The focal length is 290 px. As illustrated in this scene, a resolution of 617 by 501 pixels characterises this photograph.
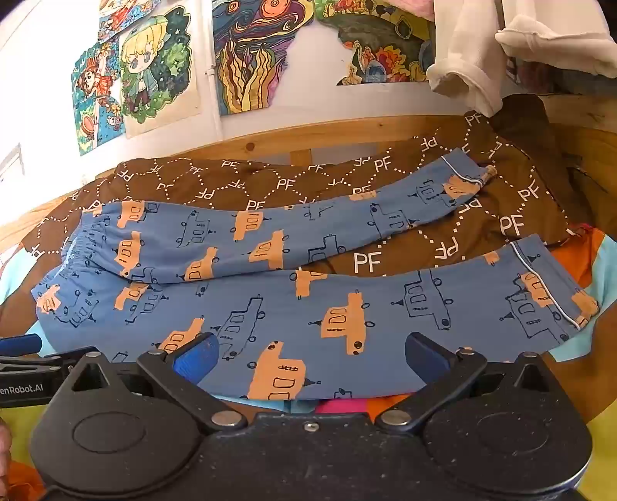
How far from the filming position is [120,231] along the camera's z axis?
1.240 ft

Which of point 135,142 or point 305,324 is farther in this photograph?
point 135,142

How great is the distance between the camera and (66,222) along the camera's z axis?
369mm

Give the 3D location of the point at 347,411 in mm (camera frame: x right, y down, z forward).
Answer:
(24, 100, 179)

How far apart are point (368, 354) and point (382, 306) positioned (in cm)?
7.3

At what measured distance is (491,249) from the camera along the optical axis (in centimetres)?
28.7

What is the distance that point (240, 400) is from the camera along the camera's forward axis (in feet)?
0.647

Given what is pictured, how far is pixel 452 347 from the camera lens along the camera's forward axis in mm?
206

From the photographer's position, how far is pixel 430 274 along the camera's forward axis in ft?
0.976

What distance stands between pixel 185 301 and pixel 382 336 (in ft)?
0.794

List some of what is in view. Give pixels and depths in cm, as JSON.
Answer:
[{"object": "cuff", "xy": [551, 293], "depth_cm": 19.6}]

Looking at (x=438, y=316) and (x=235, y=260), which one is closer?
(x=438, y=316)

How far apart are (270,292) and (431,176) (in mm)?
300

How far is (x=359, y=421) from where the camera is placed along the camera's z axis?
0.176ft

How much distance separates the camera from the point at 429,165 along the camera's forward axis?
1.389ft

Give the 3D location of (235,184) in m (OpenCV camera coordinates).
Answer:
(-0.153, -0.162, 0.548)

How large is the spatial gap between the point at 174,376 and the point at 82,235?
0.453 metres

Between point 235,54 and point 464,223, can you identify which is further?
point 235,54
